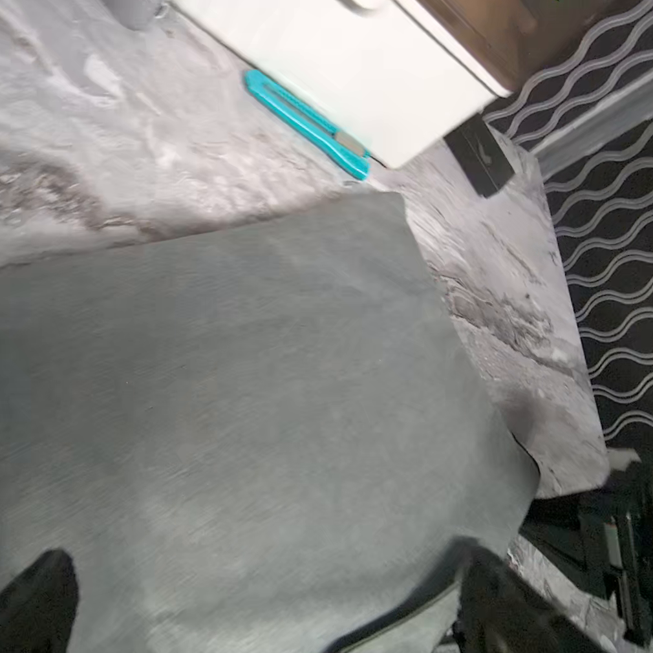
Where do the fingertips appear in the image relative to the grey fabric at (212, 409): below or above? below
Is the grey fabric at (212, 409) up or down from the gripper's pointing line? down
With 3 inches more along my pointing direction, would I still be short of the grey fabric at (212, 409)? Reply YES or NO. YES
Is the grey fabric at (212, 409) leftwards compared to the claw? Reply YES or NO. YES
